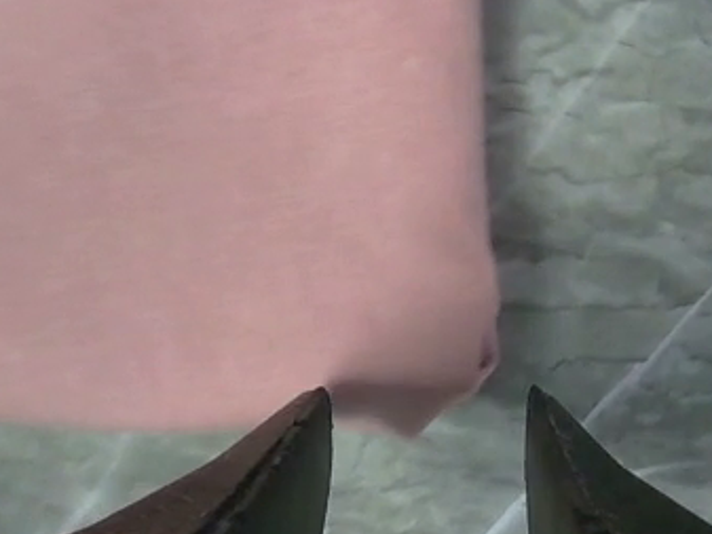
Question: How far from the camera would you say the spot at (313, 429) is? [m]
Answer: 0.133

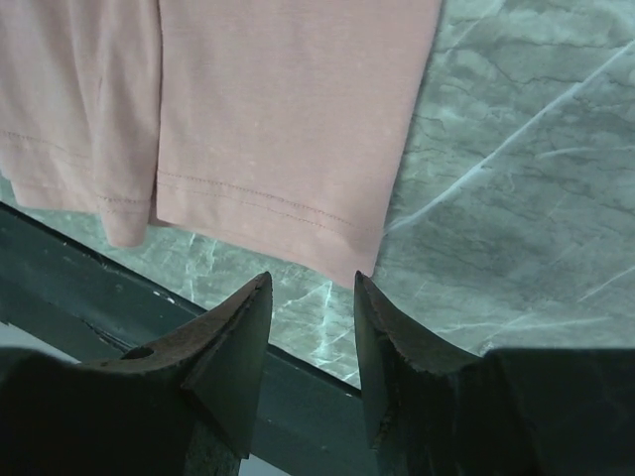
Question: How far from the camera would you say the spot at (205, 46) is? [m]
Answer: 0.166

